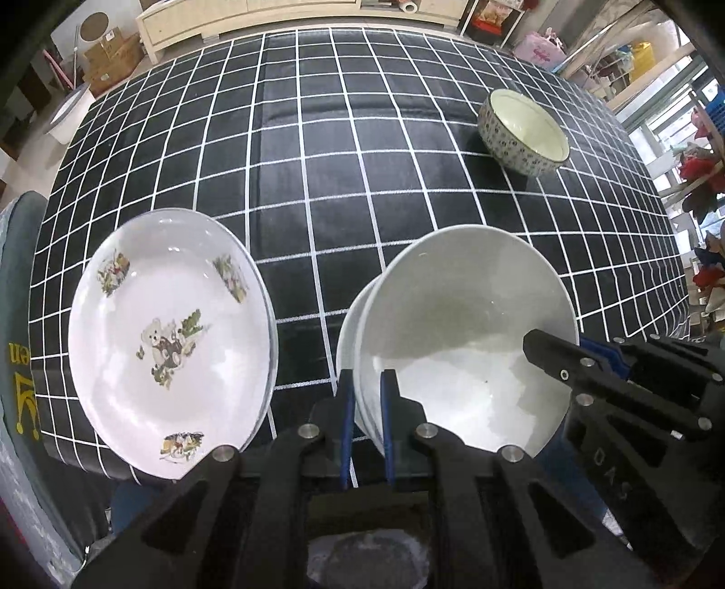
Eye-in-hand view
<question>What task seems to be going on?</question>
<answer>The grippers seem to be handling a large white bowl, perhaps to stack or move dishes on the table.</answer>
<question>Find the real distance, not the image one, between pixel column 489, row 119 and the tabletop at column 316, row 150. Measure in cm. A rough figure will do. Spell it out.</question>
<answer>seventeen centimetres</answer>
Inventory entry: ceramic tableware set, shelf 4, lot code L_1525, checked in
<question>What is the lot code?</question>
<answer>The lot code is L_1525.</answer>
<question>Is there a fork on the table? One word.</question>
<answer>No</answer>
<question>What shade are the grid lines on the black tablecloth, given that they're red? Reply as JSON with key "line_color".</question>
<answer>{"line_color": "white, not red"}</answer>
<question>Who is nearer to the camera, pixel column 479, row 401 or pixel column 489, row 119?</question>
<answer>pixel column 479, row 401</answer>
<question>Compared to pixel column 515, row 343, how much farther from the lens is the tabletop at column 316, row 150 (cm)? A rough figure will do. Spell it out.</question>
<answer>seven centimetres</answer>
